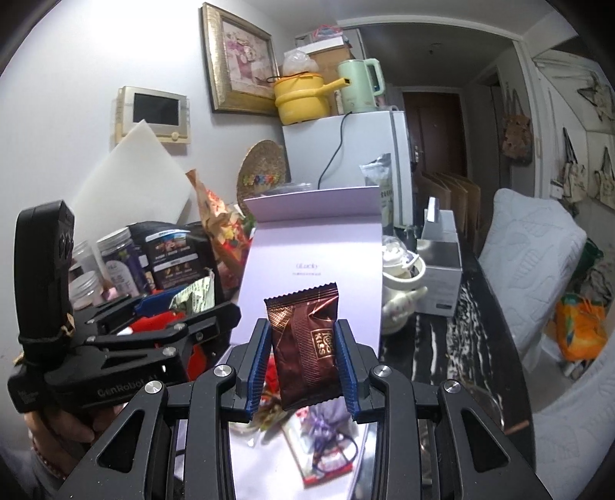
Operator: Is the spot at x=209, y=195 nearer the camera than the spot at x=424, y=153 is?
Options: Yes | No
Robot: Yes
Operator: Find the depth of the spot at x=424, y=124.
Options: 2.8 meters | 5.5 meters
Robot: 2.8 meters
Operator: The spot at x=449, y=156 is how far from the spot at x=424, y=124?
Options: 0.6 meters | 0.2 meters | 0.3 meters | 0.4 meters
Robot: 0.6 meters
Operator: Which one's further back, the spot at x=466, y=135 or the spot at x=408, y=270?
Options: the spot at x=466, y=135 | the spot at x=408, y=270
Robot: the spot at x=466, y=135
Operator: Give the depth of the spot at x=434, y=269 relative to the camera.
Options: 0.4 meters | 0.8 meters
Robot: 0.4 meters
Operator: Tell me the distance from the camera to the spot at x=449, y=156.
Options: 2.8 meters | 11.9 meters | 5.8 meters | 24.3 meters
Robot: 2.8 meters
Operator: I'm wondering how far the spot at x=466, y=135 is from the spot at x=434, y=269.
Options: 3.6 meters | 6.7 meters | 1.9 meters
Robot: 3.6 meters
